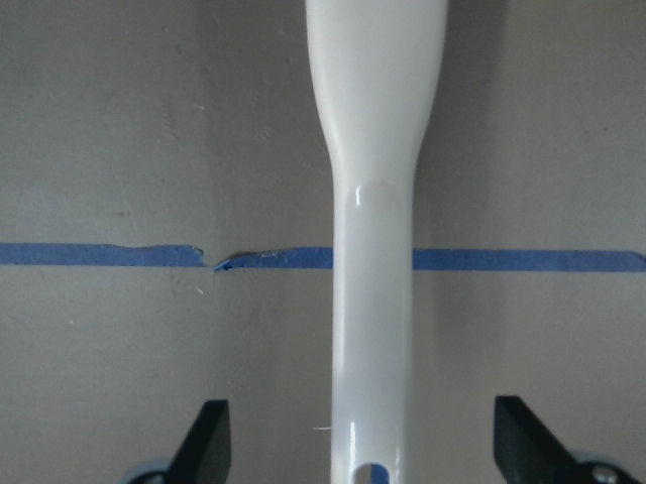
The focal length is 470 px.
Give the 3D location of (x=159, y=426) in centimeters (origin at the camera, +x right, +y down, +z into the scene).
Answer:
(-8.1, 9.0, 22.9)

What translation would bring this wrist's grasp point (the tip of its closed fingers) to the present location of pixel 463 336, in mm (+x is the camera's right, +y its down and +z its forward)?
(51, -16, 51)

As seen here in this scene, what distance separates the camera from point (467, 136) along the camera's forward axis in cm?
18.2

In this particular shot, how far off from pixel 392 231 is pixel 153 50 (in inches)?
4.48

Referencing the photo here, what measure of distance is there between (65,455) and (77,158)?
0.502 ft

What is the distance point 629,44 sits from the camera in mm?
172

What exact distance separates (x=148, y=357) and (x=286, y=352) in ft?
0.209

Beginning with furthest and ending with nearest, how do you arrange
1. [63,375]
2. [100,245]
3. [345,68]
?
[63,375] → [100,245] → [345,68]

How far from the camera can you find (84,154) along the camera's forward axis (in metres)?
0.186

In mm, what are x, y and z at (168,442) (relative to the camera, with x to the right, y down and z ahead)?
(-78, 99, 233)

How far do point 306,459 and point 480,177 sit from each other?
160 mm

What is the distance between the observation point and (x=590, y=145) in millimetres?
184

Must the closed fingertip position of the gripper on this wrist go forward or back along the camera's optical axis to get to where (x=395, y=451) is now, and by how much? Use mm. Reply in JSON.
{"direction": "back", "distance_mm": 27}

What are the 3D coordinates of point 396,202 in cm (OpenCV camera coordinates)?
(2.1, -1.2, 13.5)

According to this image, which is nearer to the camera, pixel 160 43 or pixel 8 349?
pixel 160 43

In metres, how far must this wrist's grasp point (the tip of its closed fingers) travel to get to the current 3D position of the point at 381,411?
0.030

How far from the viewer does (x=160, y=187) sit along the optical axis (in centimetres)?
19.0

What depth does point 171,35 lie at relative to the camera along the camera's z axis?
0.563ft

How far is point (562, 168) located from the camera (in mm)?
187

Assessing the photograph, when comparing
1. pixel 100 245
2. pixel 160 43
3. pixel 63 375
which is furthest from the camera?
pixel 63 375

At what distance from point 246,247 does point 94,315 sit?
0.077m

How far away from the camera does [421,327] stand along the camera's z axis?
0.210 m

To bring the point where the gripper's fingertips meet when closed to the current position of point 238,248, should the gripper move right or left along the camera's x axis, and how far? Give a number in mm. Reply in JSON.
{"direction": "left", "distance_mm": 49}

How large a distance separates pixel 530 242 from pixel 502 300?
29 mm

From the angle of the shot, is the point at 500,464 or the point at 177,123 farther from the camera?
the point at 177,123

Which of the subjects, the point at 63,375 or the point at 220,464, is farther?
the point at 63,375

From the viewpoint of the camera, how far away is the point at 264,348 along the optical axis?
0.705 ft
